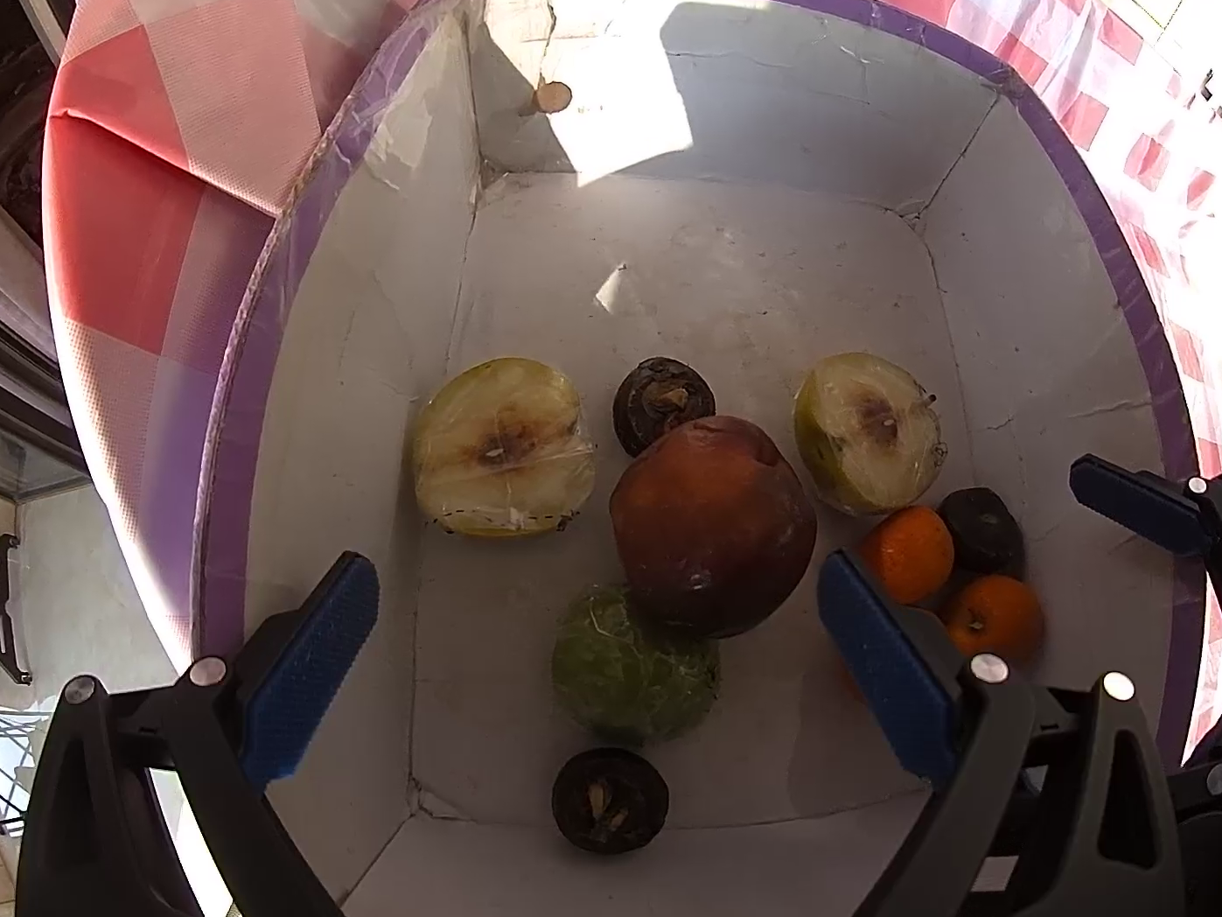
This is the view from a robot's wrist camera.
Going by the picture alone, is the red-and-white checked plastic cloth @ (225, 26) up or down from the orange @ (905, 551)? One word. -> Up
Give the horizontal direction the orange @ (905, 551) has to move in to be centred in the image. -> Left
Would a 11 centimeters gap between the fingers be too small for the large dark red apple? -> No
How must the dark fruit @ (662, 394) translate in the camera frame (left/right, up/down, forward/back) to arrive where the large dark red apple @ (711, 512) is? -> 0.7 centimeters to the right, 3.2 centimeters down and 5.5 centimeters back
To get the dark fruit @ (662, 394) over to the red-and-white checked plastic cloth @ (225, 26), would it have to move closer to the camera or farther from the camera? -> Closer
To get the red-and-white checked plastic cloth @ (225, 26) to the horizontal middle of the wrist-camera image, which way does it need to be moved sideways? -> Right
